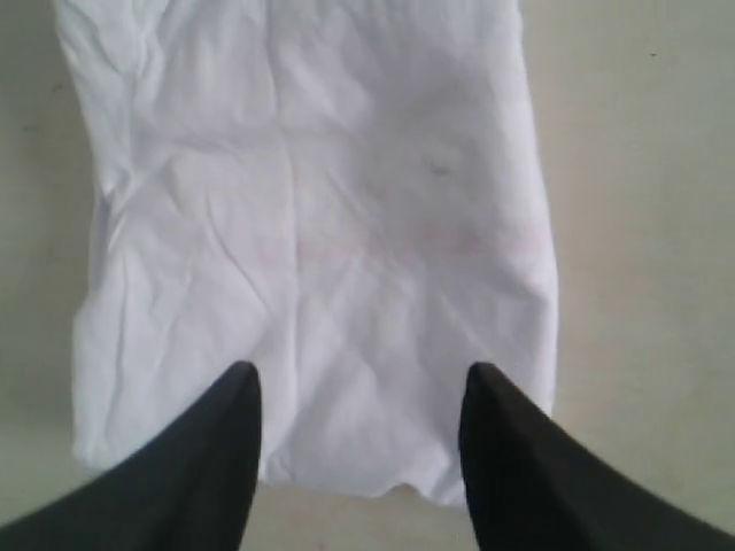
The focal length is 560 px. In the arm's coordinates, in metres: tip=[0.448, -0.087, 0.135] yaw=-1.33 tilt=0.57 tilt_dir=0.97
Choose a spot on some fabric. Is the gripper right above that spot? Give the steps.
Fabric: at (323, 212)
Spot straight below the gripper: (469, 348)
Gap right in the image ≈ -0.065 m
Gap up in the image ≈ 0.056 m
Image right, in the arm's axes = (cos(yaw), sin(yaw)) = (cos(-1.33), sin(-1.33)) = (0.238, -0.971)
Image up, in the arm's axes = (-sin(yaw), cos(yaw)) = (0.971, 0.238)
Move = gap right × image right + gap up × image up = -0.065 × (0.238, -0.971) + 0.056 × (0.971, 0.238) = (0.039, 0.076) m
New position = tip + move = (0.448, -0.087) + (0.039, 0.076) = (0.487, -0.011) m
Distance to move = √(0.039² + 0.076²) = 0.085 m
Lined up (within 0.02 m)? 0.085 ≥ 0.02, so no
